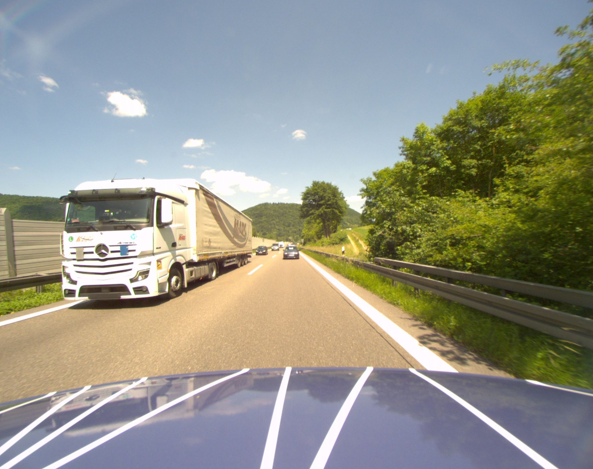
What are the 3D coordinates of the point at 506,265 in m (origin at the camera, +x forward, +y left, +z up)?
(4.61, -3.92, -0.59)

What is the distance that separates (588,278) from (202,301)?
8247mm

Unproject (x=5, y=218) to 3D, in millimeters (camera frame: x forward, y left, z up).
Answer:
(7818, 9814, 538)

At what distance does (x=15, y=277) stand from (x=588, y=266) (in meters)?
14.8

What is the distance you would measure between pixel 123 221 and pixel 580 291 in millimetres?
10499

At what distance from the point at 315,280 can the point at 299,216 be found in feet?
165

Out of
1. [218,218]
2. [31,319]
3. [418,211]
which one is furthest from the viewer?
[218,218]

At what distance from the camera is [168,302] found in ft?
22.8

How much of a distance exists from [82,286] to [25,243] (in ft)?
17.0

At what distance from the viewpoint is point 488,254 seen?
5.35 m

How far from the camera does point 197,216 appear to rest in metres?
9.09

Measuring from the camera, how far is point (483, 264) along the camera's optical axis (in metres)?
5.56

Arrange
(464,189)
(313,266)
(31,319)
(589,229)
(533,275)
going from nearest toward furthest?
(589,229) < (533,275) < (31,319) < (464,189) < (313,266)

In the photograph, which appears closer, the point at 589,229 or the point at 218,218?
the point at 589,229

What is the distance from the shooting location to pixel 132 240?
235 inches

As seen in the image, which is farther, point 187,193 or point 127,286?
point 187,193

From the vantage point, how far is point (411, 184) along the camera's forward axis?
51.8 ft

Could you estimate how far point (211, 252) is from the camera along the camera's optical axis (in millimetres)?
10547

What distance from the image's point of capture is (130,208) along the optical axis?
772cm

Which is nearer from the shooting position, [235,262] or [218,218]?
[218,218]

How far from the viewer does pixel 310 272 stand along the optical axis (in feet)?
44.9

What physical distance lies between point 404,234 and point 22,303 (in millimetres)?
12405

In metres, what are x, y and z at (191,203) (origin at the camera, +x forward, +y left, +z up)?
(8.82, 3.91, 1.13)
